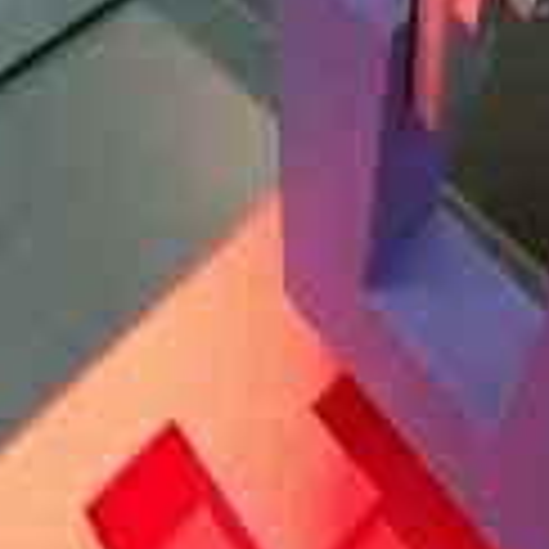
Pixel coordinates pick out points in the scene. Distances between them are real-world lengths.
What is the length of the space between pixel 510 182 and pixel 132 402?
177mm

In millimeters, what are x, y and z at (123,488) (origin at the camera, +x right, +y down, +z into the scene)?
(-48, 51, 239)

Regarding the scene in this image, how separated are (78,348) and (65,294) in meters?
0.026

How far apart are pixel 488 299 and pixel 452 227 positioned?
19 mm

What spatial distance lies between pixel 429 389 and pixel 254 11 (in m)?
0.287

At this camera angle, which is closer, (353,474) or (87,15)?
(353,474)

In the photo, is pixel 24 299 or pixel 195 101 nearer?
pixel 24 299

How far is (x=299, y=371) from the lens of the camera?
0.792 ft

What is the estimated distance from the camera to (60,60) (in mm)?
427

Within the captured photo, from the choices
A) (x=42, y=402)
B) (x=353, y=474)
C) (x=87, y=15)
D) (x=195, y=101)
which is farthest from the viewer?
(x=87, y=15)

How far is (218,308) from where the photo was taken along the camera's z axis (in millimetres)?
258

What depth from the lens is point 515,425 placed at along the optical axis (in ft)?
0.499

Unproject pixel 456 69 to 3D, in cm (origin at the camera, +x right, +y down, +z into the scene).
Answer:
(3.5, -3.0, 13.2)

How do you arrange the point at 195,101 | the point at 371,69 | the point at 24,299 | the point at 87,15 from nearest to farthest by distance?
the point at 371,69
the point at 24,299
the point at 195,101
the point at 87,15

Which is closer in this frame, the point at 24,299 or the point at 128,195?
the point at 24,299

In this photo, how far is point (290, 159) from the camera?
0.172 m

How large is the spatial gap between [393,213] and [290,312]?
0.090 metres

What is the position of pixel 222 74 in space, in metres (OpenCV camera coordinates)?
(-0.029, -0.087, 0.401)

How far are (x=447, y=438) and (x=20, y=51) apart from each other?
339mm

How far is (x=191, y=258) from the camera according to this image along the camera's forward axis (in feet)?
1.116

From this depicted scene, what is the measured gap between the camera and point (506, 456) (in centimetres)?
16.0

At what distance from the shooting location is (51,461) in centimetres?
24.0

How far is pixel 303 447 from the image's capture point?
8.96 inches
